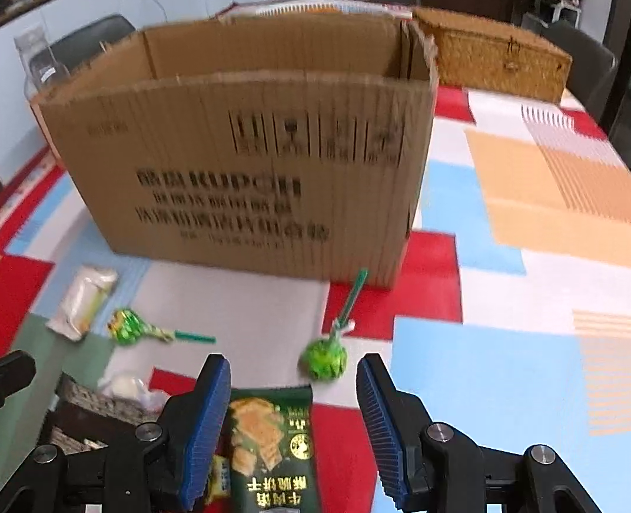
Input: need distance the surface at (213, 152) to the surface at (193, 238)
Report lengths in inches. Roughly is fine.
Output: 3
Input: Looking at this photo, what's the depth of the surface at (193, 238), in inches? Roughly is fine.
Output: 9
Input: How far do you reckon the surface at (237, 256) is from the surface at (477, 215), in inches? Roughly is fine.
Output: 8
